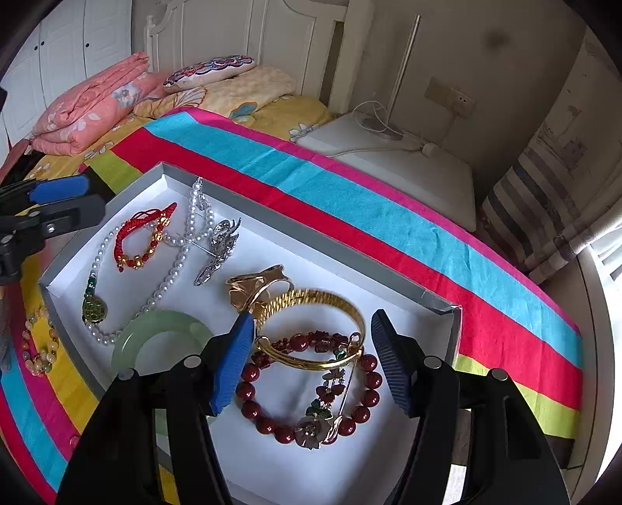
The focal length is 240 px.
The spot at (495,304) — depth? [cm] 18.5
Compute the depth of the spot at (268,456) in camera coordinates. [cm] 9.8
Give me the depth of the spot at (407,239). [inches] 8.4
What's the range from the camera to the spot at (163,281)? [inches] 5.9
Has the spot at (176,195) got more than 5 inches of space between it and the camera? yes
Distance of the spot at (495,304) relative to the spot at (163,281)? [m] 0.296
